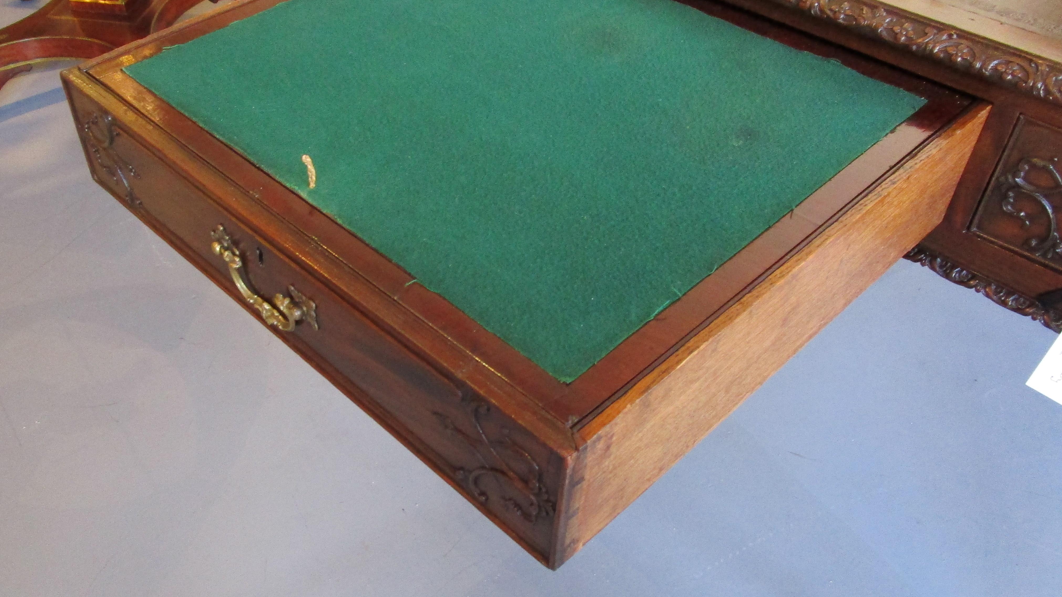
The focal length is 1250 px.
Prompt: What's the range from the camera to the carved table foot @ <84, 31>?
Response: 212cm

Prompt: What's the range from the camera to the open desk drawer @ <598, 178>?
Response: 99cm

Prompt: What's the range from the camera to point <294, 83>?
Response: 108cm

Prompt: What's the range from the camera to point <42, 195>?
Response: 201cm

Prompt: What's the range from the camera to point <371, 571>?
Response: 149cm

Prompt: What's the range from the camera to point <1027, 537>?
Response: 150cm

